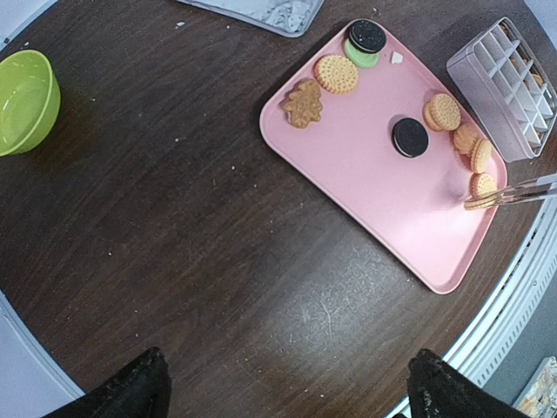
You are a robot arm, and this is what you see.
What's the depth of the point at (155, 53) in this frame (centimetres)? 26.2 centimetres.
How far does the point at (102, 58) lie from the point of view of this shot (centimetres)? 24.9 centimetres.
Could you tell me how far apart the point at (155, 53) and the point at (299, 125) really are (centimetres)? 17.9 centimetres.
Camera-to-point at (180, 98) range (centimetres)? 26.8 centimetres.
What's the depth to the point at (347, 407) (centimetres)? 29.7 centimetres.
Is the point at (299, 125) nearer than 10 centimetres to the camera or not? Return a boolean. False
